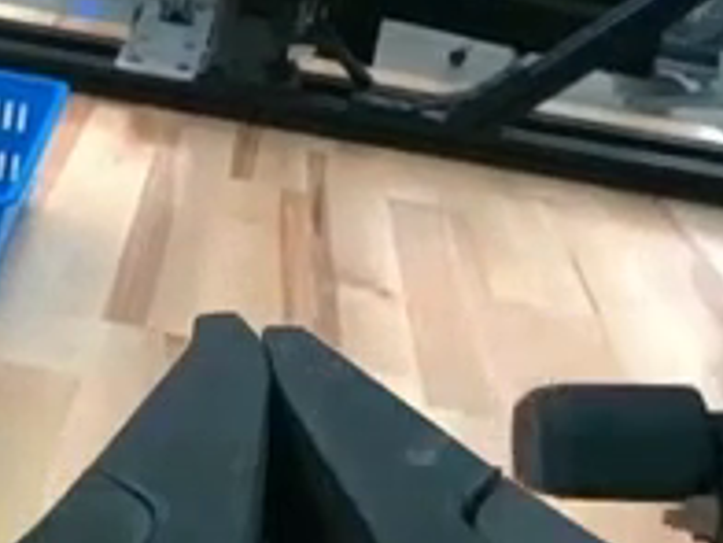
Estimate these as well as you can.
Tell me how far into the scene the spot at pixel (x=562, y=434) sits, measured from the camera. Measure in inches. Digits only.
11.8
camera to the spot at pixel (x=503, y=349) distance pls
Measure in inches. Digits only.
21.9
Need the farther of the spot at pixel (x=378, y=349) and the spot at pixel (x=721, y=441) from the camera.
spot at pixel (x=378, y=349)
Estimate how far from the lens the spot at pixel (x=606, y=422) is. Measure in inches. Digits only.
11.9
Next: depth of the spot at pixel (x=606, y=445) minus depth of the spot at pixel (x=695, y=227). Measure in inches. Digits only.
-17.9
